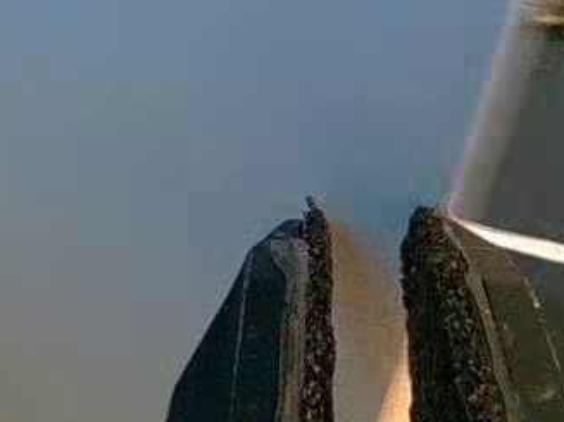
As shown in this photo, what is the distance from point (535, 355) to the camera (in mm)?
80

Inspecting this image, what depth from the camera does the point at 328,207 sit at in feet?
0.402

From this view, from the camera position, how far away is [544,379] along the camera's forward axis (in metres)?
0.078

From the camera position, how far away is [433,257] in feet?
0.304

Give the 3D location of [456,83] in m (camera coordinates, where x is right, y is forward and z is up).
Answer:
(0.026, 0.101, 0.019)

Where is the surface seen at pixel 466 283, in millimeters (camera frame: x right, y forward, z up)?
(23, 87, -9)

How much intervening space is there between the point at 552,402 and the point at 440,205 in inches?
1.78

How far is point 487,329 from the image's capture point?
0.263 feet

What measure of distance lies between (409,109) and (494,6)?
0.022m

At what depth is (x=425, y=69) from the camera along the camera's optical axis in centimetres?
10.2

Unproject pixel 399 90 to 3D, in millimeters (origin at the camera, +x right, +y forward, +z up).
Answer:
(18, 107, 19)

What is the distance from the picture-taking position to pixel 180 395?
79 millimetres

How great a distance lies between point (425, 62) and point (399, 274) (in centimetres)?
3.8

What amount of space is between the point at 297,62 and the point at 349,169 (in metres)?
0.020

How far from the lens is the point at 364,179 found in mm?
115

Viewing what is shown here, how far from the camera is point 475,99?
0.334 feet

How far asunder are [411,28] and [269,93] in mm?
27
